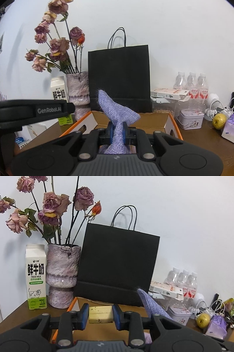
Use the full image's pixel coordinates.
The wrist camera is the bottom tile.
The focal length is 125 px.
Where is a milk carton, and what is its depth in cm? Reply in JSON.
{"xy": [36, 278], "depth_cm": 37.8}
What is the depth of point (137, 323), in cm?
8.4
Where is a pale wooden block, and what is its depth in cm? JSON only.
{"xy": [101, 314], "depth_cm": 13.5}
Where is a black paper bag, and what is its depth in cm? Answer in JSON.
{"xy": [116, 266], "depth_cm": 40.3}
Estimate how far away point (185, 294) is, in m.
0.477
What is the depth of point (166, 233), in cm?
46.7
